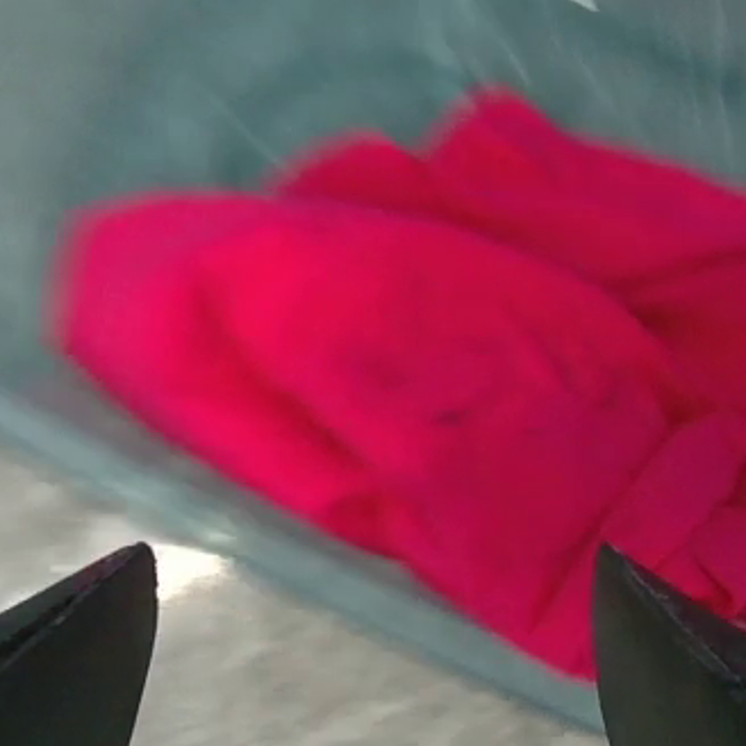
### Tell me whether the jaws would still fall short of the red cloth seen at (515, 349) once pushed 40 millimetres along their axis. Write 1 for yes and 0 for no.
1

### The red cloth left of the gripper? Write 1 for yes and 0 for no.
0

